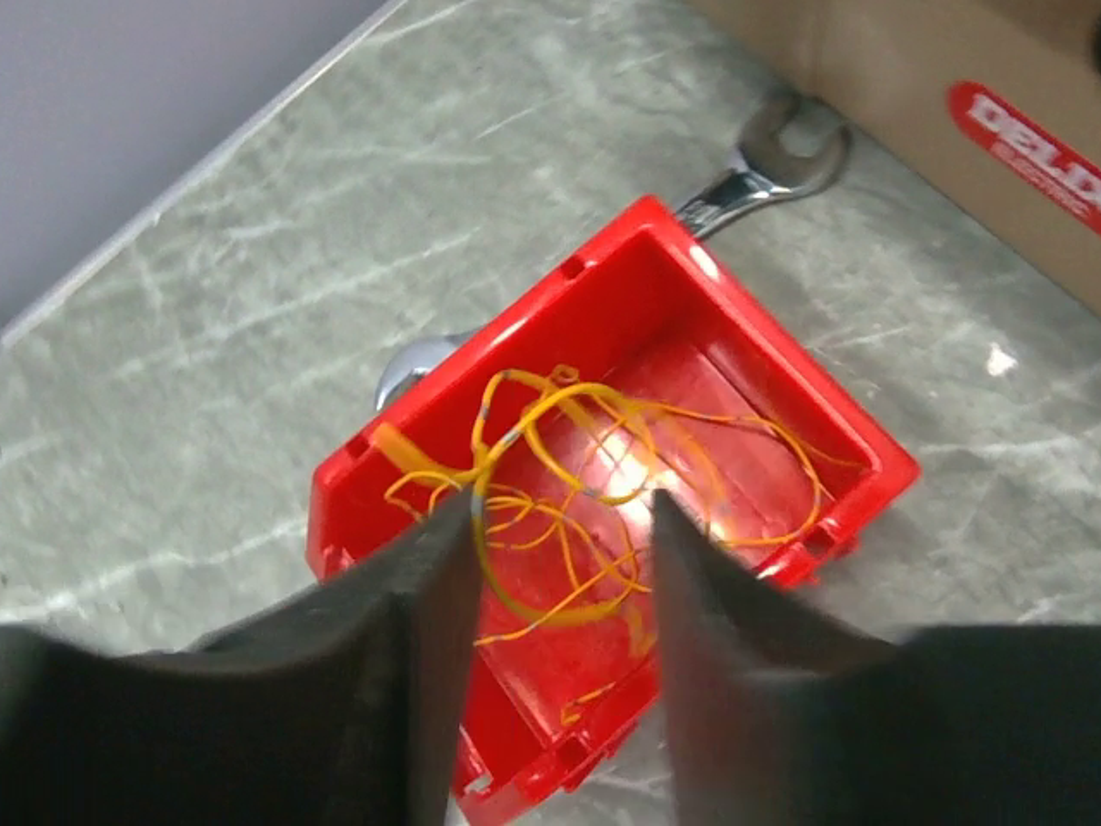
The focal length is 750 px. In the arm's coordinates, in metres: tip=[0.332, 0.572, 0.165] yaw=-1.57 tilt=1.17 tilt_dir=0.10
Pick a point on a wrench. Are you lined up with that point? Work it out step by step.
Wrench: at (769, 176)
Where the gripper would land if it went straight down: (666, 564)
Error right in the image ≈ 0.048 m
Error up in the image ≈ 0.157 m
Image right, in the arm's axes = (cos(yaw), sin(yaw)) = (cos(-1.57), sin(-1.57)) = (0.001, -1.000)
Image up, in the arm's axes = (-sin(yaw), cos(yaw)) = (1.000, 0.001)
Move = error right · image right + error up · image up = 0.048 · (0.001, -1.000) + 0.157 · (1.000, 0.001) = (0.157, -0.048) m
New position = tip + move = (0.332, 0.572) + (0.157, -0.048) = (0.489, 0.524) m
Length of the move = √(0.157² + (-0.048)²) = 0.164 m
Lined up (within 0.02 m)? 0.164 ≥ 0.02, so no
